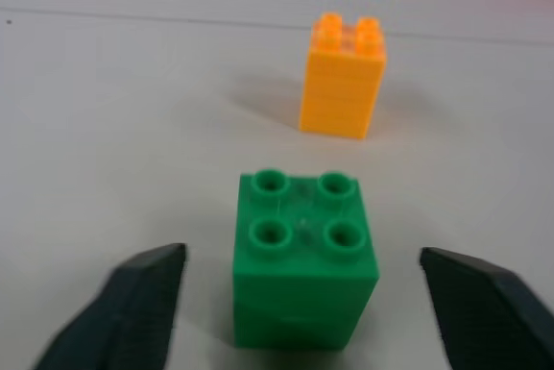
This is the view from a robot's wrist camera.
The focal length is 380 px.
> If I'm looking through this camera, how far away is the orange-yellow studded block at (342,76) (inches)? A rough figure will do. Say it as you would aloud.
seven inches
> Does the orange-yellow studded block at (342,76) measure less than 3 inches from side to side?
yes
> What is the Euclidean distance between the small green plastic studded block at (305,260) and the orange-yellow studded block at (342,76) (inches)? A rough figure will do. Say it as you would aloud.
four inches
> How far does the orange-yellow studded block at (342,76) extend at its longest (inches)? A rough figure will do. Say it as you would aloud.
two inches
